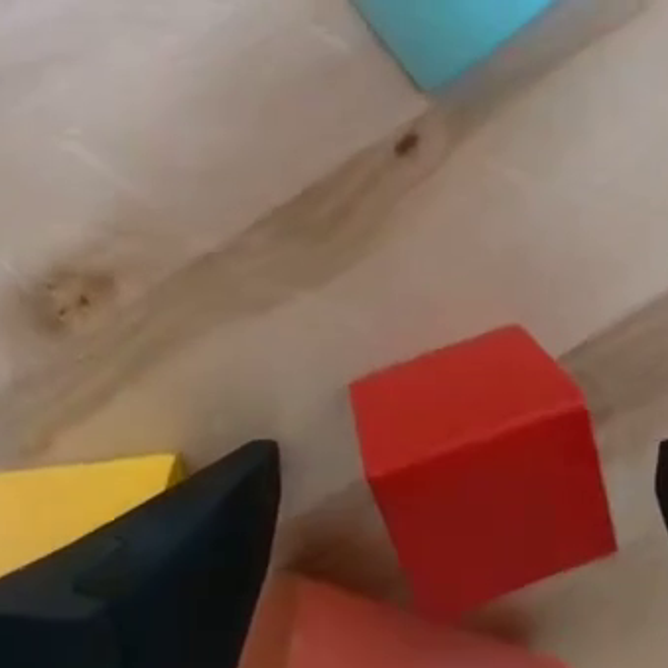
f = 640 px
Does nudging the red block @ (469,414) on its right side, as the camera sees it, move it closer or farther, relative to the yellow block @ (36,509)? closer
If I crop a thin strip at a time from the right side, which of the blue block @ (440,32) or the yellow block @ (36,509) stays in the picture longer? the yellow block
If the photo were read like a map with north at the top, which of the red block @ (469,414) or the blue block @ (440,32) would be further north? the blue block
If the gripper ignored the item closer to the image's top edge, which of the blue block @ (440,32) or the yellow block @ (36,509) would it pick? the yellow block
